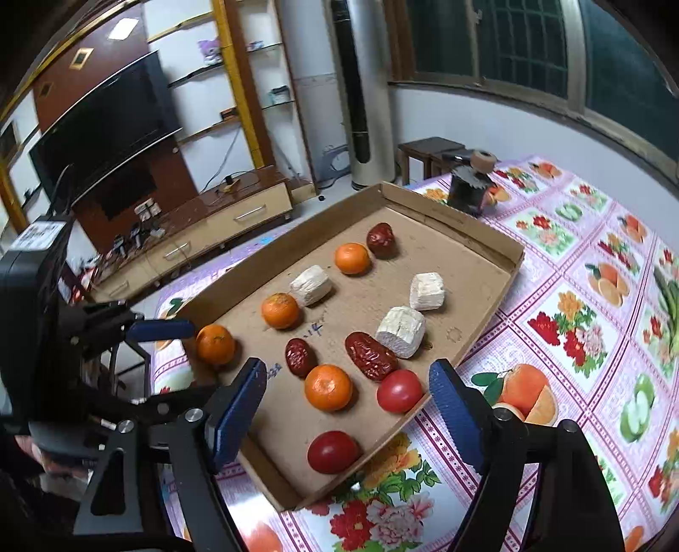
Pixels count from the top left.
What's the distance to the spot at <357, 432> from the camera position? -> That's 6.6 inches.
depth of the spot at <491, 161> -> About 10.4 inches from the camera.
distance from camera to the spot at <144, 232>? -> It's about 56.0 inches away.
